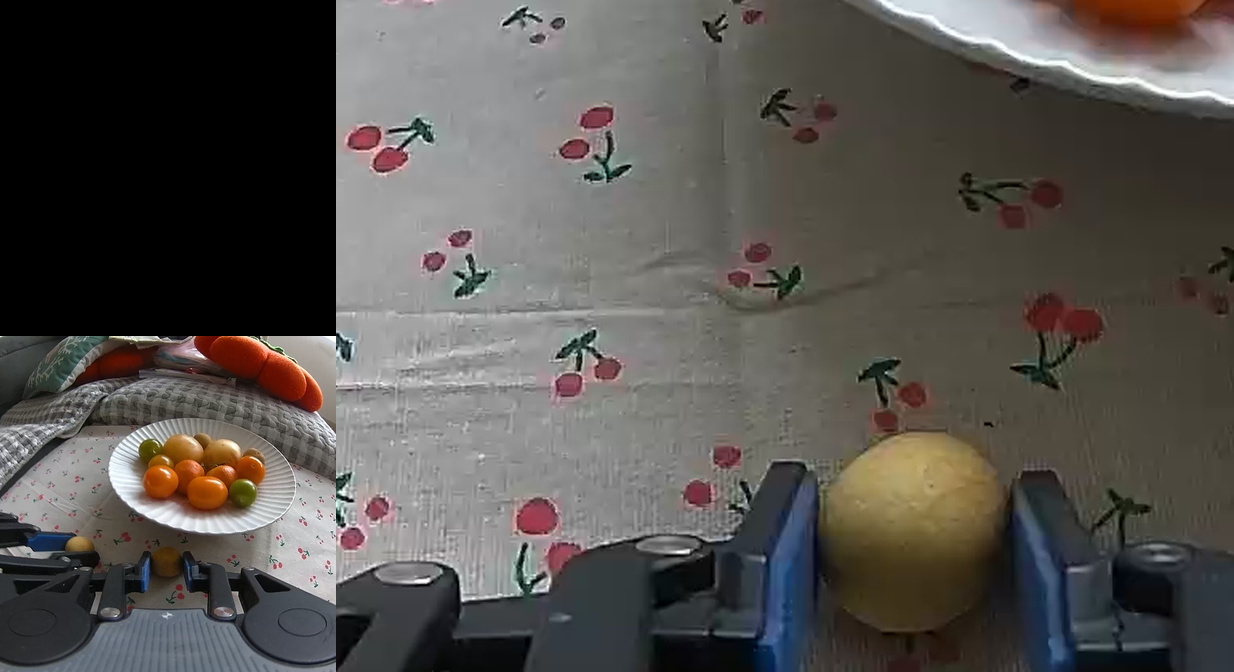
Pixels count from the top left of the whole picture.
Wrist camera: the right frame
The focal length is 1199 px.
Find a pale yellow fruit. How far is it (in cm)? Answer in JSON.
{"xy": [911, 530], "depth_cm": 14.1}
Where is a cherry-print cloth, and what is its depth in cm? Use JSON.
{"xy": [339, 121], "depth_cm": 21.3}
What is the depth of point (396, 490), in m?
0.168
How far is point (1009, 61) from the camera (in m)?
0.165
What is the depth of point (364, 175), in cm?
20.6
